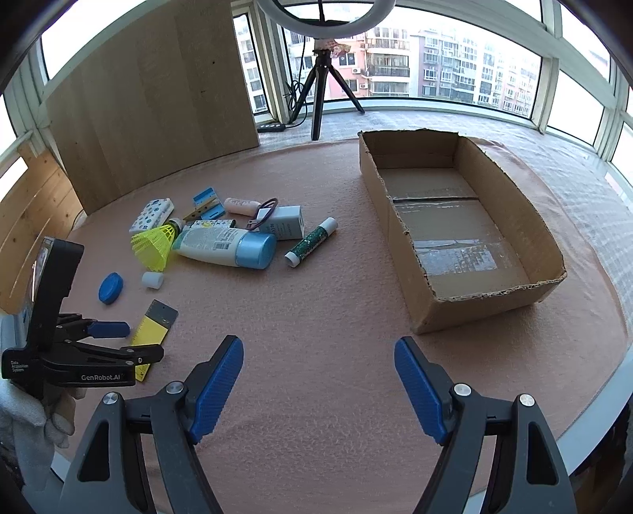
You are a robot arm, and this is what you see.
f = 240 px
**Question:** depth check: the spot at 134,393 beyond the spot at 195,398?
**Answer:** Yes.

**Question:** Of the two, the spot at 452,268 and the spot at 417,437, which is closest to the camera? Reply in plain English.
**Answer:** The spot at 417,437 is closest.

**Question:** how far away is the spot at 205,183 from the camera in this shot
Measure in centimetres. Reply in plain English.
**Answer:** Roughly 38.1 cm.

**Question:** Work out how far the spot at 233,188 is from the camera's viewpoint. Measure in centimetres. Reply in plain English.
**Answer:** The depth is 35.3 cm.

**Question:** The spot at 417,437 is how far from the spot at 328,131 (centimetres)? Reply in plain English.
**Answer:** ~51.7 cm

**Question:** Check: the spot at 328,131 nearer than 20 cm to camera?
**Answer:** No.

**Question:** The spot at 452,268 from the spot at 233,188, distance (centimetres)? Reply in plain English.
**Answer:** My estimate is 32.6 cm.

